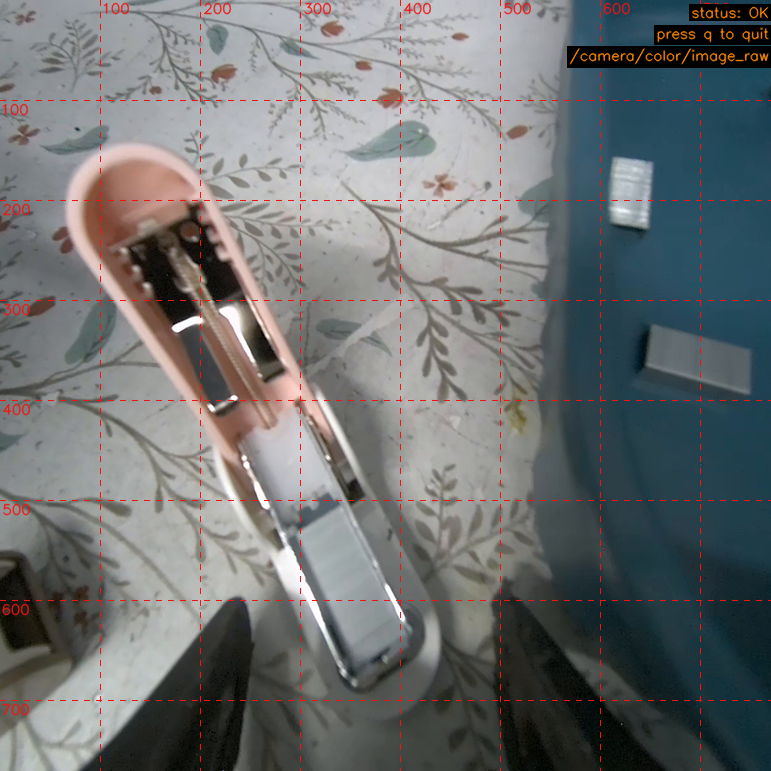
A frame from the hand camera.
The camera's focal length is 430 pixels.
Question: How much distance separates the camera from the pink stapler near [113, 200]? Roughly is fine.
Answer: About 7cm.

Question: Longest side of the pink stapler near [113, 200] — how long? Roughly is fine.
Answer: About 11cm.

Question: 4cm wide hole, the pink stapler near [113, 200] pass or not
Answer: Yes.

